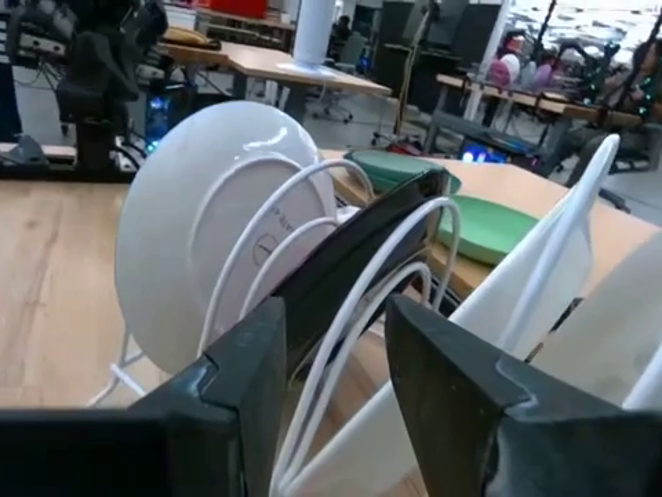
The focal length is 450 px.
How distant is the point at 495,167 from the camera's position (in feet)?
4.443

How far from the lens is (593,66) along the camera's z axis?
3.504 meters

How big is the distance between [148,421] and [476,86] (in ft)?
13.568

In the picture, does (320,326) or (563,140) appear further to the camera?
(563,140)

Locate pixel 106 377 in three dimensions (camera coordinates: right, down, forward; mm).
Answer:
(-174, 100, 330)

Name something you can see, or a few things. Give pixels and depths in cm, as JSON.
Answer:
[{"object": "white plates", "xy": [214, 228], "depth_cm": 24.7}]

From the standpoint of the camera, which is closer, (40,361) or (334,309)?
(334,309)

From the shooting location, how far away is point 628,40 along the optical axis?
3655mm

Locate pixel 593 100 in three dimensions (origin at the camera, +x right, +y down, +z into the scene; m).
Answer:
(1.942, -1.103, 3.519)

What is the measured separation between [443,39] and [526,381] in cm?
428.6

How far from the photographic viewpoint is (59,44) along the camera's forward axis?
1.502ft

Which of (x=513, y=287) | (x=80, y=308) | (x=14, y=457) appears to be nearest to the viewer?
(x=14, y=457)

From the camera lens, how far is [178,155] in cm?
24.1

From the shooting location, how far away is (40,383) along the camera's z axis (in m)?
0.310

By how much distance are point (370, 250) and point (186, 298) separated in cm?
10.6

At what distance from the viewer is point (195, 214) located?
0.793ft

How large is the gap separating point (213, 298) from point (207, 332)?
2.0 centimetres

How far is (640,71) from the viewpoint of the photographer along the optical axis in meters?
3.507
